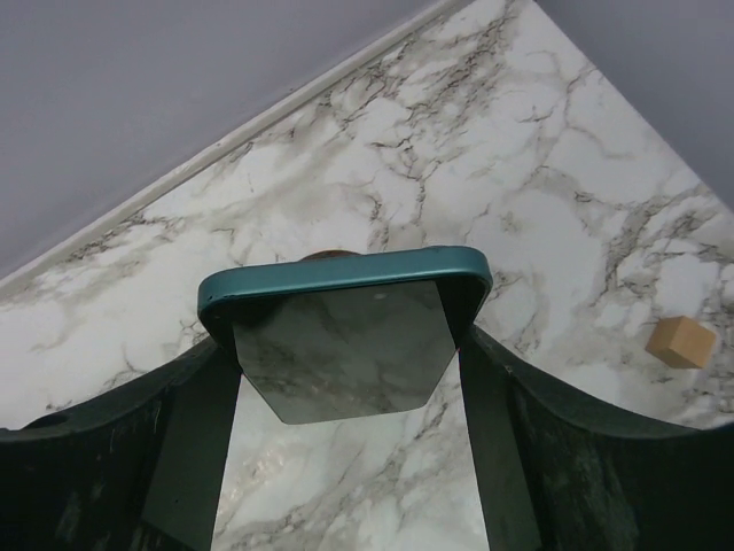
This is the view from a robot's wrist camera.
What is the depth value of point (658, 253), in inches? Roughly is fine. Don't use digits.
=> thirteen inches
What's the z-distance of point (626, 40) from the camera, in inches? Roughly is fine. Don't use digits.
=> fourteen inches
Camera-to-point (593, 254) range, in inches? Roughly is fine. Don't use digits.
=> thirteen inches
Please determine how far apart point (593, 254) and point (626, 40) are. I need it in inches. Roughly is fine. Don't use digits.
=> seven inches
